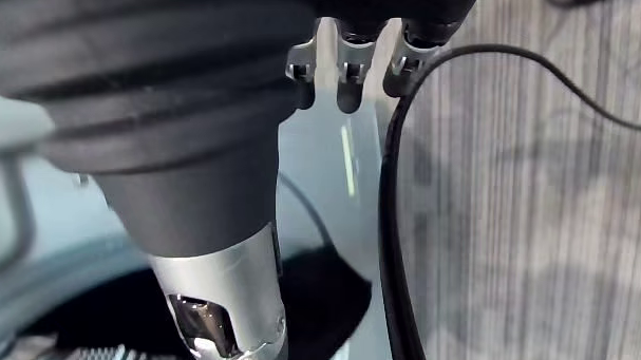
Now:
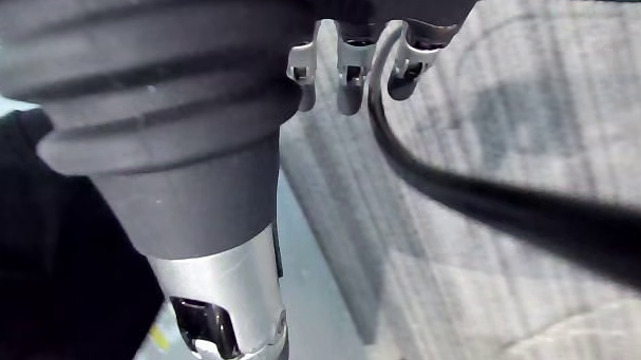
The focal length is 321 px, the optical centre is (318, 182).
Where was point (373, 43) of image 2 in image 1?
on the gripper
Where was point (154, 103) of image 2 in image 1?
on the gripper
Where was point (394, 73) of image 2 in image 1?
on the gripper
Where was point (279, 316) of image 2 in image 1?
on the gripper
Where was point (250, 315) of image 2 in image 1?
on the gripper
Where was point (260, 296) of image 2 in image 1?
on the gripper
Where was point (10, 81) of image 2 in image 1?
on the gripper
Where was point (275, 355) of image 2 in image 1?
on the gripper
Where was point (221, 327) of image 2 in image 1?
on the gripper
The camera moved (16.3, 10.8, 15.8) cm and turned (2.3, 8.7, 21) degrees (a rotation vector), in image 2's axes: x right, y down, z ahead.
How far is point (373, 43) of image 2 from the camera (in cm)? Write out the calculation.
Match in image 1: it moves with the camera, so can't triangulate
Depth ≈ 13.2 cm
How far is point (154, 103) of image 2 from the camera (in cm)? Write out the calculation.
Match in image 1: it moves with the camera, so can't triangulate
Depth ≈ 5.1 cm
